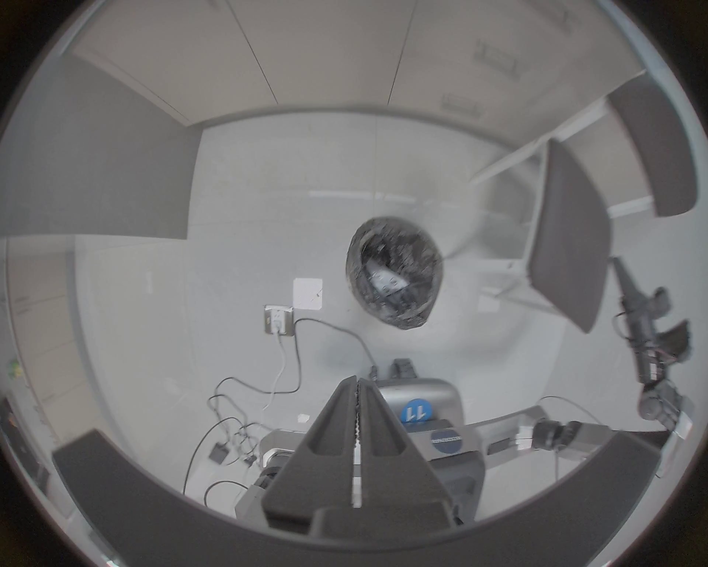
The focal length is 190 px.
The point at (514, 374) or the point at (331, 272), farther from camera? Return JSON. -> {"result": "point at (514, 374)"}
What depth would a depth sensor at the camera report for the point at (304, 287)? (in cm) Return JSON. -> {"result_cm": 68.6}
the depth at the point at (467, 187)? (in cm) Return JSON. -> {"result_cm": 65.3}
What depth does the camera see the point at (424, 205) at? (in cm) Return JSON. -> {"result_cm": 66.2}
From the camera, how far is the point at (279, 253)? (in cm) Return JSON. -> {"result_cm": 66.7}
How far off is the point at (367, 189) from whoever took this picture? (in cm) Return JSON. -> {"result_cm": 64.7}
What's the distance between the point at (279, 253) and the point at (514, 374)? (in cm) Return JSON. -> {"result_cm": 130.8}
